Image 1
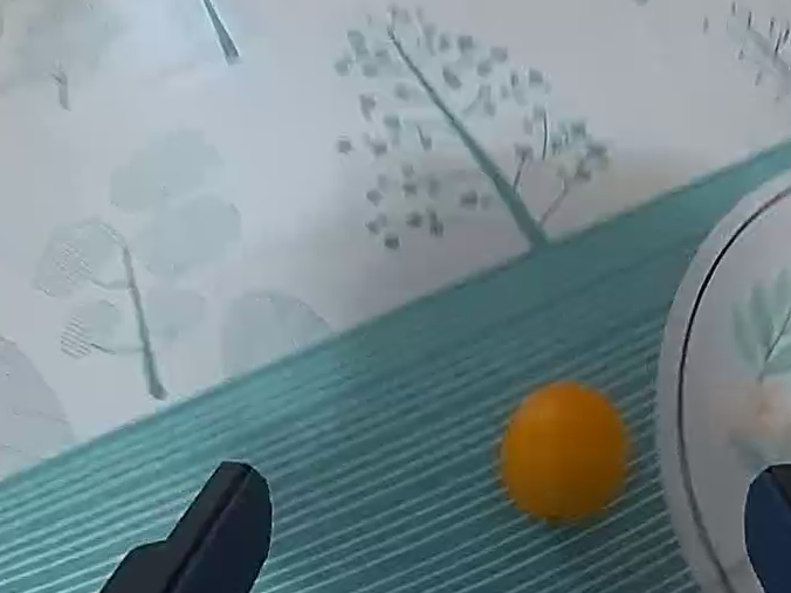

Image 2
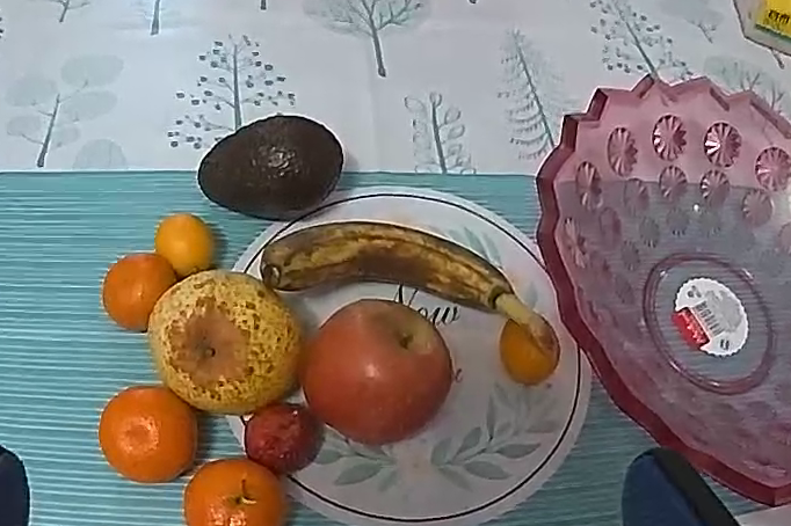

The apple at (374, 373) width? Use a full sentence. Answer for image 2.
For the apple at (374, 373), the width is 67 millimetres.
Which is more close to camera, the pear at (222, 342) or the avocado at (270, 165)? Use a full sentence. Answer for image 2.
Between the pear at (222, 342) and the avocado at (270, 165), the one that comes first in depth is the pear.
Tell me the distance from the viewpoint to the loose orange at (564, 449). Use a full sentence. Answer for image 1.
Seen from the camera, the loose orange at (564, 449) lies at a depth of 166 millimetres.
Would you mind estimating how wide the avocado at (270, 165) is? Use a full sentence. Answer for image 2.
The real width of the avocado at (270, 165) is roughly 57 millimetres.
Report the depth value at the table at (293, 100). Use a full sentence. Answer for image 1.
From where the picture was taken, the table at (293, 100) is about 255 millimetres away.
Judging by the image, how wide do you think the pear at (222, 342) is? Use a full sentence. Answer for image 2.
The width across the pear at (222, 342) works out to 67 millimetres.
